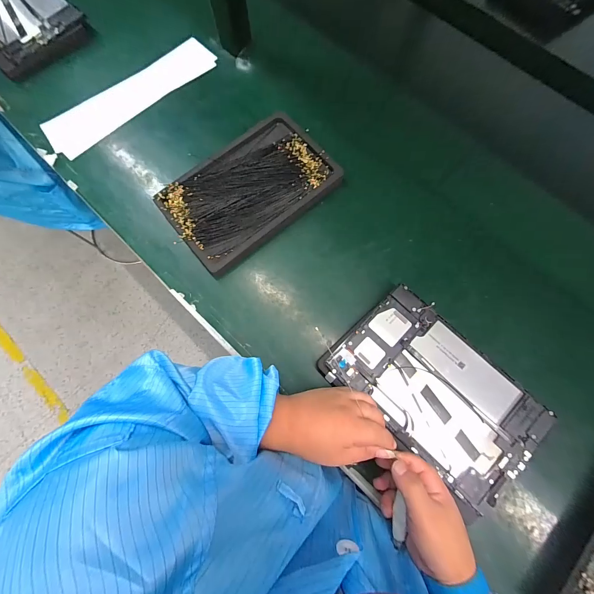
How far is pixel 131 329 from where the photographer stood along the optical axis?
3.854 ft

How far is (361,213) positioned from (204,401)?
33.8 centimetres

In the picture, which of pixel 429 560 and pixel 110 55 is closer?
pixel 429 560

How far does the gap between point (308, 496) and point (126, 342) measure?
1138 millimetres

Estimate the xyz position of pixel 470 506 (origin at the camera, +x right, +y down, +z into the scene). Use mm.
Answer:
(192, 232, 328)

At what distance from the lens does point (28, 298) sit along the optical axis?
121.2 centimetres

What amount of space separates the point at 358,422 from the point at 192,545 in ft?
0.558

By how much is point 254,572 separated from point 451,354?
30.5cm

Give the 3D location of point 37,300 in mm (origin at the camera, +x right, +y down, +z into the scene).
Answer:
(-1054, 15, 1205)

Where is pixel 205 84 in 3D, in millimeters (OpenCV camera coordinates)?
(-159, -369, 515)

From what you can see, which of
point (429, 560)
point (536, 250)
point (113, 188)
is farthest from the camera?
point (113, 188)

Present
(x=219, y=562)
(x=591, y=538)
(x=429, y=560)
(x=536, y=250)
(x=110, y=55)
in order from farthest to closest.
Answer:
(x=110, y=55), (x=536, y=250), (x=591, y=538), (x=429, y=560), (x=219, y=562)

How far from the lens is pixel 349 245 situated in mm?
436

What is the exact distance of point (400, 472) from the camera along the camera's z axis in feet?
0.952

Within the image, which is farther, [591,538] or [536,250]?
[536,250]

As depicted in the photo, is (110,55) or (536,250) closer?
(536,250)

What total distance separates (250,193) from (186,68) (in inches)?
11.15

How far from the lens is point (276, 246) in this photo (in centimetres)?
43.4

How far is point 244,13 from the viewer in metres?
0.470

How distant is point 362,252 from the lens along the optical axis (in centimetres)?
43.3

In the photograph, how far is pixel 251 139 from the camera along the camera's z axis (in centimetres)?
47.4

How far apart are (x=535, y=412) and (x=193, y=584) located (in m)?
0.380

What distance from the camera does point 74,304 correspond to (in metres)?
1.196
